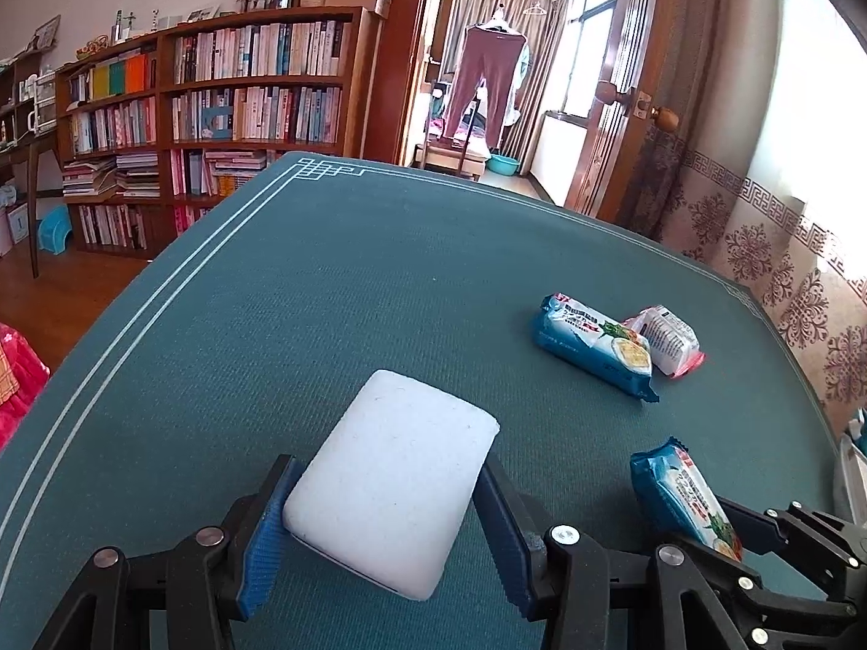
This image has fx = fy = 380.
Q1. Set the gripper width for the white sponge near (x=394, y=484): how wide is it?
A. 9.5 centimeters
B. 4.4 centimeters
C. 3.0 centimeters
D. 6.4 centimeters
A1. B. 4.4 centimeters

